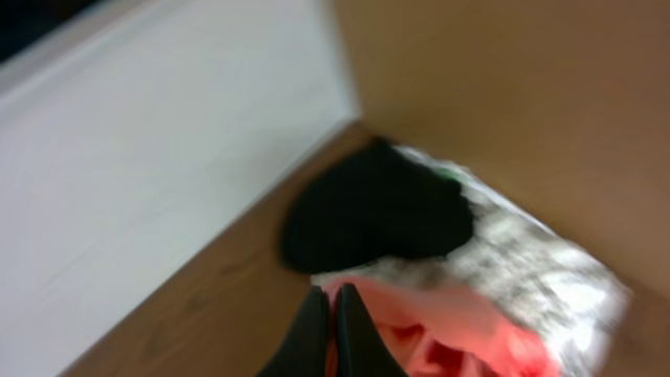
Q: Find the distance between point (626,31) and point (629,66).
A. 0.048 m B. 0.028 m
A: B. 0.028 m
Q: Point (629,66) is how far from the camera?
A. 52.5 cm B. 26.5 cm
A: B. 26.5 cm
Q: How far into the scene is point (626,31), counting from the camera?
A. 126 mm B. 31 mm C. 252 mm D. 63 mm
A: C. 252 mm
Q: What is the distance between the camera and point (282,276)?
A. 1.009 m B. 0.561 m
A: B. 0.561 m
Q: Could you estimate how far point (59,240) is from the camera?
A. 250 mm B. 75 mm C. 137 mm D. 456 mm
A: D. 456 mm
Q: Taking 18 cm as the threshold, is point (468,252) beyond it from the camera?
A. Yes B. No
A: A. Yes
